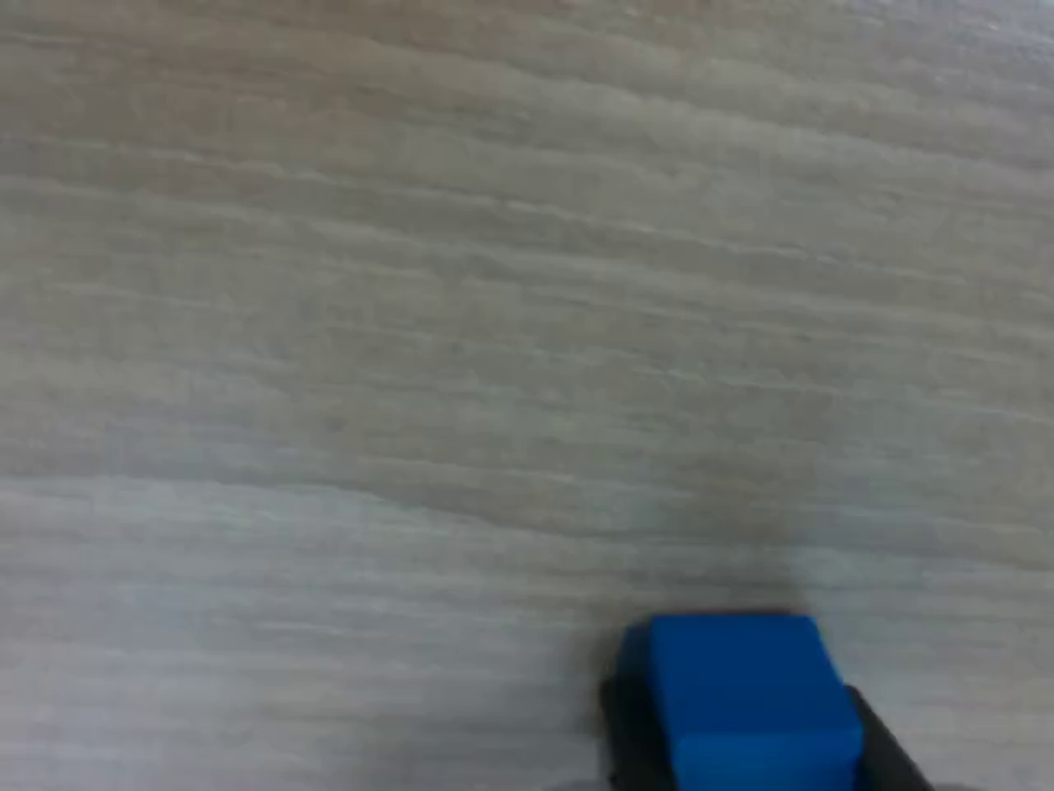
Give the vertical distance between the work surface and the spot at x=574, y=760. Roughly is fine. About 0.00 metres
